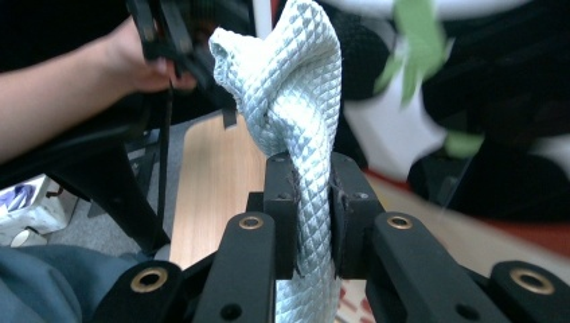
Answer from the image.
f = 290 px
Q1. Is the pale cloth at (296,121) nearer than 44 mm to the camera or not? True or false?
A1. False.

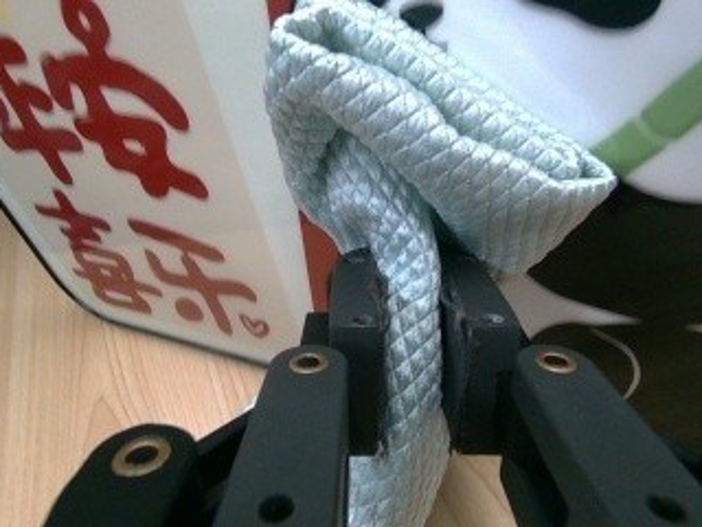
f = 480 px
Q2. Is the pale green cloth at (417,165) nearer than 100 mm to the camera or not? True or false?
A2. True.

